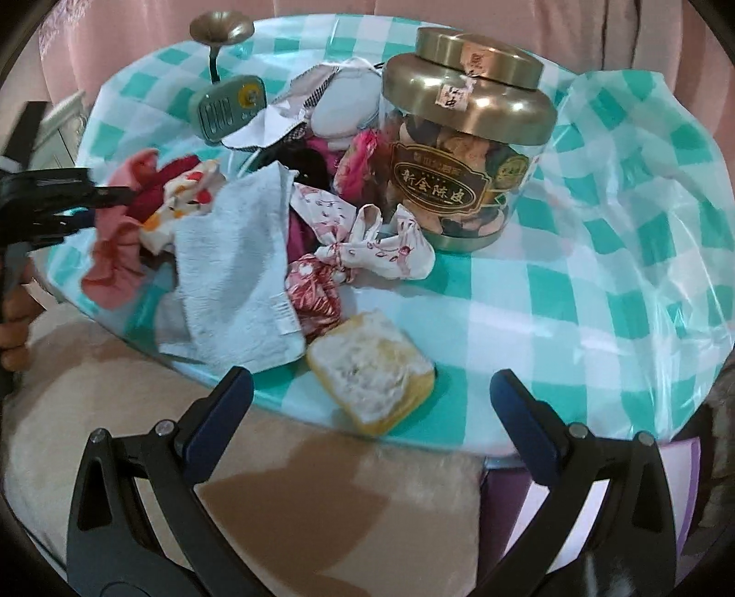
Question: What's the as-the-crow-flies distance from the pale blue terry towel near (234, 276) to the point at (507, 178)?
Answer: about 197mm

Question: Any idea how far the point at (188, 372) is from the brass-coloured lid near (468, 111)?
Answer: about 253mm

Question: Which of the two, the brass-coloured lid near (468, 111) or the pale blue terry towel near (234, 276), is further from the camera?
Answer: the pale blue terry towel

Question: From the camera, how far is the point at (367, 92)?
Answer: about 252mm

